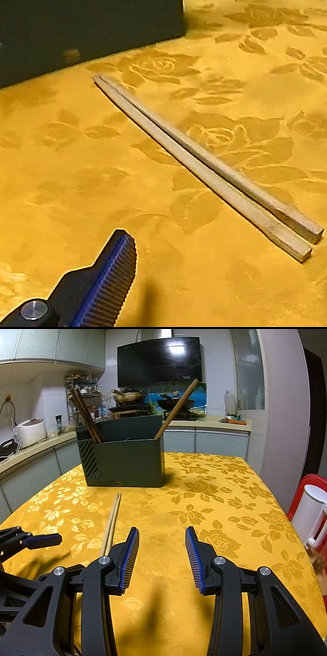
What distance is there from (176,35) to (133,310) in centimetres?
25.0

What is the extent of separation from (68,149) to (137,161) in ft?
0.153

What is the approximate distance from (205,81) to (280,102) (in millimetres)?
56

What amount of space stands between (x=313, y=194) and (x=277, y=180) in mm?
20

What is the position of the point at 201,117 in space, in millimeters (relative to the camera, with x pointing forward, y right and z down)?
(227, 23, -28)

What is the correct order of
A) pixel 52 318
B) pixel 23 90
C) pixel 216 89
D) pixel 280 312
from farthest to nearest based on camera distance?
pixel 23 90, pixel 216 89, pixel 280 312, pixel 52 318

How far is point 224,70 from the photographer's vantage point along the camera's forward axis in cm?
26.9

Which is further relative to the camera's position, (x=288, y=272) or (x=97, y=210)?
(x=97, y=210)

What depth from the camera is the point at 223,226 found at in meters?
0.164

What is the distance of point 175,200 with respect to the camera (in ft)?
0.588

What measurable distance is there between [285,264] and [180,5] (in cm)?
24.2

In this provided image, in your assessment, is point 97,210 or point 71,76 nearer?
point 97,210

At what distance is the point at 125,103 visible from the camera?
0.792 ft

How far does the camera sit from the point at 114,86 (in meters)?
0.259

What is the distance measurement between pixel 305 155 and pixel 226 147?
0.044 meters

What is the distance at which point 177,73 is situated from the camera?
0.273 meters

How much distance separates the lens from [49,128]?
0.779ft

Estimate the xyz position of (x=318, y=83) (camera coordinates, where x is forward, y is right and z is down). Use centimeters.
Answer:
(24.4, 10.8, -5.6)

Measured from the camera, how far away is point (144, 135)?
220 mm

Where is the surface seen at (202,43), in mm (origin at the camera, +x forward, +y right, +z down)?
(308, 32, -102)

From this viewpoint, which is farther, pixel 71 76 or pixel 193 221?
pixel 71 76

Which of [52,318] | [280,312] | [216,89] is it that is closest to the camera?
[52,318]

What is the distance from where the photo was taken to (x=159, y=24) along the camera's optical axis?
0.308 meters
